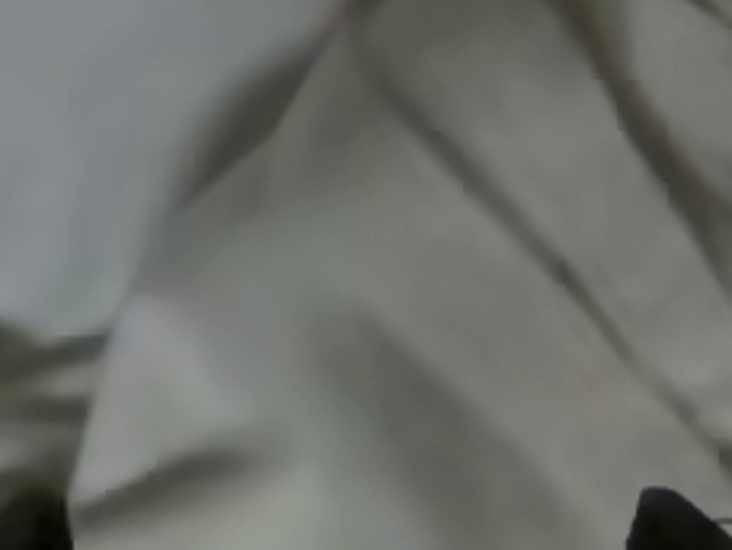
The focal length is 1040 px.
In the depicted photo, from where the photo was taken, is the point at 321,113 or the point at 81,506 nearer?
the point at 321,113

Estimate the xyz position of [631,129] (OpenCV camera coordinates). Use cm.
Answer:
(3.9, -2.2, 15.2)

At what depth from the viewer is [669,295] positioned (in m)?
0.162

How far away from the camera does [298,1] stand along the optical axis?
0.152 m

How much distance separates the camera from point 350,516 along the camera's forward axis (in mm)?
189

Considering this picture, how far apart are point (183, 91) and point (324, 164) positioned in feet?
0.082

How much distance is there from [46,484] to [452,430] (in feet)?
0.251

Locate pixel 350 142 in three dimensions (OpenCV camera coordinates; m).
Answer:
(-0.003, -0.021, 0.160)

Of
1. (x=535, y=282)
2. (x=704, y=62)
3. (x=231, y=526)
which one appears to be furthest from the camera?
(x=231, y=526)

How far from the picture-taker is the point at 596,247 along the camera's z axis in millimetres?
162

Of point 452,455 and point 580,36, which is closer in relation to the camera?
point 580,36

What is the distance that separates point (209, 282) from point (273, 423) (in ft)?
0.096

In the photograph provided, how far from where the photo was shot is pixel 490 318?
0.170 meters

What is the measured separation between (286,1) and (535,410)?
7.8 centimetres

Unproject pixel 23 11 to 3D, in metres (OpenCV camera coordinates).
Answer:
(-0.055, -0.042, 0.162)

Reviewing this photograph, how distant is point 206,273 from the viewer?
17.2cm

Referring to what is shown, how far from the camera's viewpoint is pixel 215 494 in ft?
0.634

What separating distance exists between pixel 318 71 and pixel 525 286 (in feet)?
0.156

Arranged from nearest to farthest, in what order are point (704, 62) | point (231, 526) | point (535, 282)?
1. point (704, 62)
2. point (535, 282)
3. point (231, 526)

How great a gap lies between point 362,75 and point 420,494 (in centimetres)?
7.5

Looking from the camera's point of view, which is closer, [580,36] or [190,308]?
[580,36]

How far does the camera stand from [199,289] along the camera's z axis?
173mm

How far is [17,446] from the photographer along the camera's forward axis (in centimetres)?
19.3
